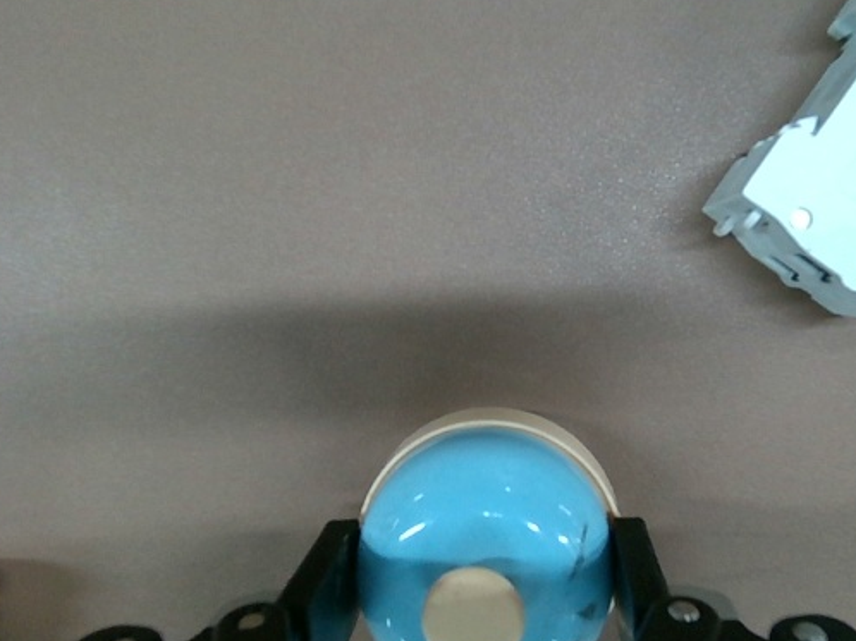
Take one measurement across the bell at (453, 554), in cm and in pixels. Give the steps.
True size ≈ 5.2 cm
Endpoints: (362, 549), (609, 563)
Size in pixels = sqrt((609 - 362)^2 + (563 - 549)^2) = 247 px
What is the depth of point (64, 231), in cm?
16.4
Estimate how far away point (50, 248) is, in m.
0.165
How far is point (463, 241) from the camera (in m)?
0.163
